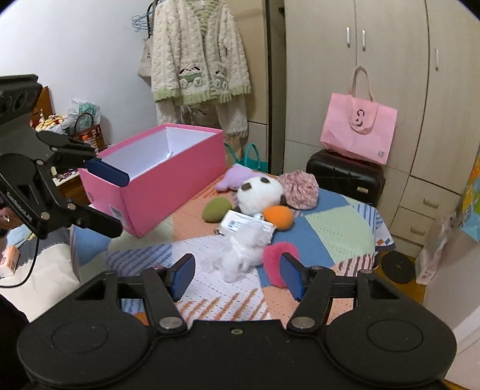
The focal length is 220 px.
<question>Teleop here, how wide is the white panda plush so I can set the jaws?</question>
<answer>I'd estimate 5.8 cm.</answer>
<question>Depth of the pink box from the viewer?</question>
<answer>38.7 cm.</answer>
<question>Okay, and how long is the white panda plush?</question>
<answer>About 8.5 cm.</answer>
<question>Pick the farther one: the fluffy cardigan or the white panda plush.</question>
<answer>That would be the fluffy cardigan.</answer>
